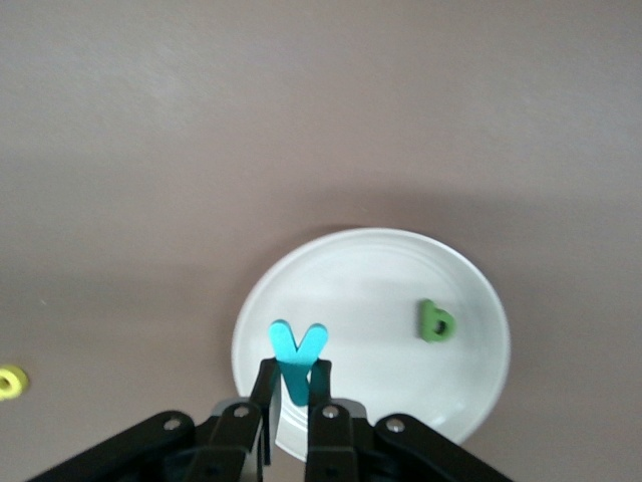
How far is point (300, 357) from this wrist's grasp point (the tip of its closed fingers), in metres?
0.019

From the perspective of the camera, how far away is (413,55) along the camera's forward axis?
0.253 meters

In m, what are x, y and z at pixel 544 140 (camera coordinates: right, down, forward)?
(0.154, -0.071, 0.268)

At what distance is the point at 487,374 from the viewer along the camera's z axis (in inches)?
11.48

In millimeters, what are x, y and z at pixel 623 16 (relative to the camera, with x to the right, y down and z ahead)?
(194, -146, 250)

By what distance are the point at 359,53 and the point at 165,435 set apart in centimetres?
23.9

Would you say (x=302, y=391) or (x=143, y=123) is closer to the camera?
(x=302, y=391)

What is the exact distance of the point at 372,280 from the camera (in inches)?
11.19

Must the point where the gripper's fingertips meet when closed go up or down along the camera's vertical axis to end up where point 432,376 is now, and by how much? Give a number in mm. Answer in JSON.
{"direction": "down", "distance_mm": 46}

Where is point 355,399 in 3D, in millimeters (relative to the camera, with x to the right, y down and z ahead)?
(26, 125, 310)

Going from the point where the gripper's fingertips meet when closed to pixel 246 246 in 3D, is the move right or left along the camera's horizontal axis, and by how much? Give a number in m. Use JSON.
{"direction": "left", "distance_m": 0.045}

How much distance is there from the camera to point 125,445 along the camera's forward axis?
0.334 ft

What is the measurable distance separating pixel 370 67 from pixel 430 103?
4.7cm

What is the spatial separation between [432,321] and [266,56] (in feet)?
0.720

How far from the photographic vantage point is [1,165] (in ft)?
0.870

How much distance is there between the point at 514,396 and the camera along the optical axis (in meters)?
0.319

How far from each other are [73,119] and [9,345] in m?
0.184

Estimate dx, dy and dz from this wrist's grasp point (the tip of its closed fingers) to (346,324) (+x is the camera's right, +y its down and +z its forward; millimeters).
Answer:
(28, 2, 130)

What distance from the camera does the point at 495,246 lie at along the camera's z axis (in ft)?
0.941

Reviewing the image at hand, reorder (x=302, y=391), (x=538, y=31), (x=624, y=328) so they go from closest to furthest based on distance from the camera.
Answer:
(x=302, y=391), (x=538, y=31), (x=624, y=328)

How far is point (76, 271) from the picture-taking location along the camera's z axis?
0.936ft

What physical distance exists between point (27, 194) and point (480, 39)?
12.88 inches

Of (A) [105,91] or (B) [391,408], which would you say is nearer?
(A) [105,91]

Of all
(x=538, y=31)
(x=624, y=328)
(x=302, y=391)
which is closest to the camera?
(x=302, y=391)

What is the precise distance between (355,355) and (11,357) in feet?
0.883

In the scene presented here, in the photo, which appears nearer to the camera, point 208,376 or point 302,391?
point 302,391

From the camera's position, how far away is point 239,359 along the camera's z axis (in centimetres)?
27.7
